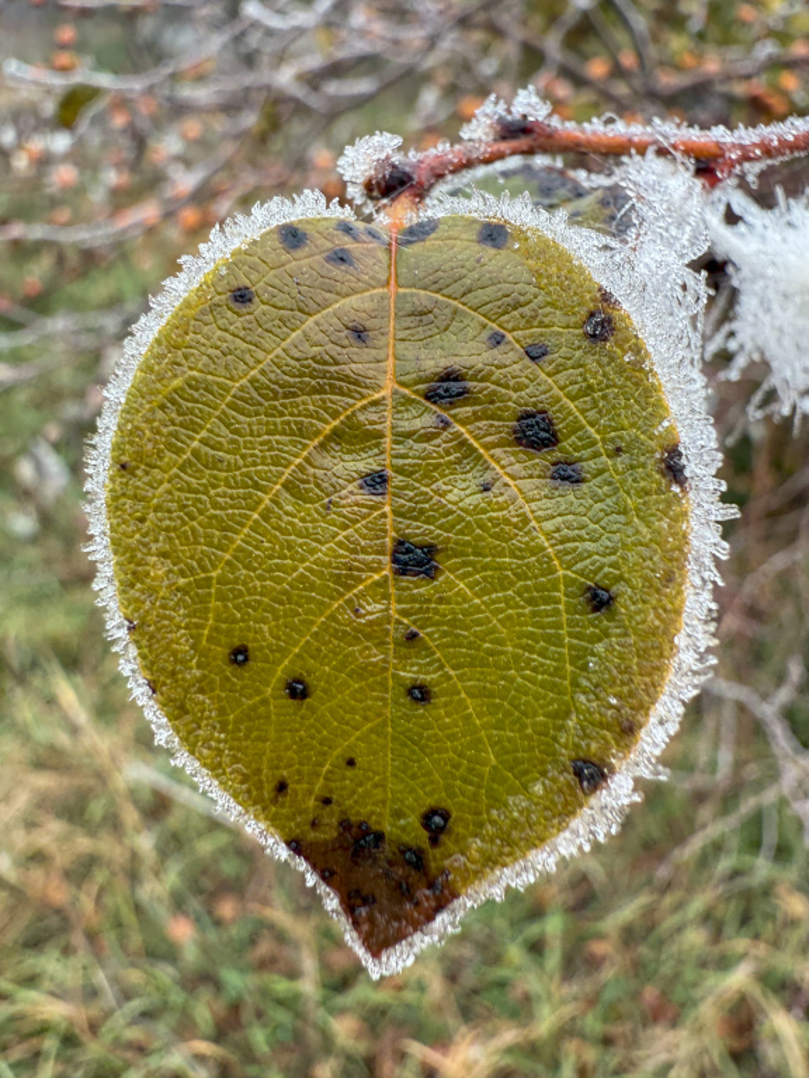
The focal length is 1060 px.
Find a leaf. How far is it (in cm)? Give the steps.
Location: (398, 548)
Edge pixels: (375, 228), (426, 935)
Apparent size = √((426 − 375)² + (935 − 228)²) = 709 px
Physical size ≈ 5.4 cm
Depth = focal length × physical size ÷ apparent size = 1060 × 5.4 ÷ 709 = 8.1 cm
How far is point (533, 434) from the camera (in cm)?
7.9
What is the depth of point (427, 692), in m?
0.08
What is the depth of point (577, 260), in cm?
8.0
